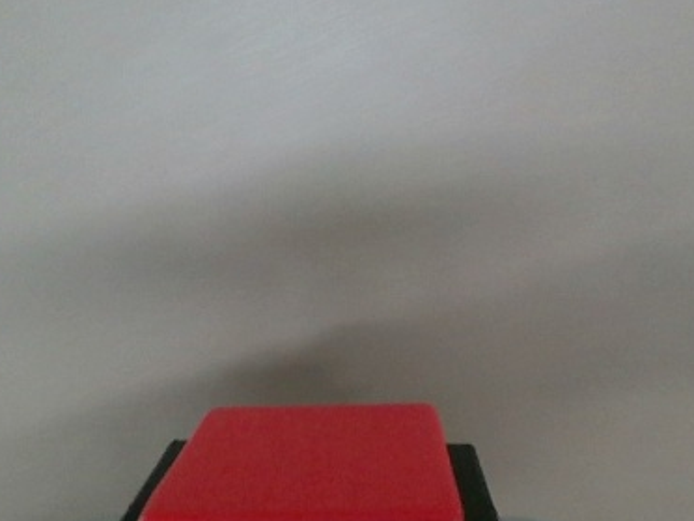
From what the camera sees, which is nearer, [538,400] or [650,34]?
[650,34]

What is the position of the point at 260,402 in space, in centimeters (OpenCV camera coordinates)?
(-3.0, 4.9, 25.7)

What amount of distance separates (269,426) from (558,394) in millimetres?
146

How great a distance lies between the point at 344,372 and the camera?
25.6cm

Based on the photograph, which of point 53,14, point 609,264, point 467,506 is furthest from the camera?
point 609,264

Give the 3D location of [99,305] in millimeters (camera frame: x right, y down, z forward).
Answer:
(-84, 15, 249)

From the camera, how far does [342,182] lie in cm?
24.4

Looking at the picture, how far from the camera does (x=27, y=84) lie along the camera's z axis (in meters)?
0.234

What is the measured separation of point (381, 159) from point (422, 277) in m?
0.043

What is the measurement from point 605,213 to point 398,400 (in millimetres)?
97

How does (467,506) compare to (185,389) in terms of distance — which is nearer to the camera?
(467,506)

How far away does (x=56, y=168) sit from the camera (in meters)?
0.240

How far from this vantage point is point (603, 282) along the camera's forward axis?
0.253 metres

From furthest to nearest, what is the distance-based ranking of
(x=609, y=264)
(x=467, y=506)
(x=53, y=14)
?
(x=609, y=264)
(x=53, y=14)
(x=467, y=506)

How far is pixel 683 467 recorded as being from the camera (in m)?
0.267

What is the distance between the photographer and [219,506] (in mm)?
117

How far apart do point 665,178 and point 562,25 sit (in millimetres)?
64

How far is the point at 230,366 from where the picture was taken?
0.834ft

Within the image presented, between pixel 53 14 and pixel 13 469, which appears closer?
pixel 53 14

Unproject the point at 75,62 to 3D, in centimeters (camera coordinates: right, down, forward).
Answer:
(-8.9, -6.5, 23.4)

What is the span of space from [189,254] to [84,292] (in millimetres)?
38

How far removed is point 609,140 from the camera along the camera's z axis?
0.244 metres

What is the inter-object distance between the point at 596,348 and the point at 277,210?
0.403 feet
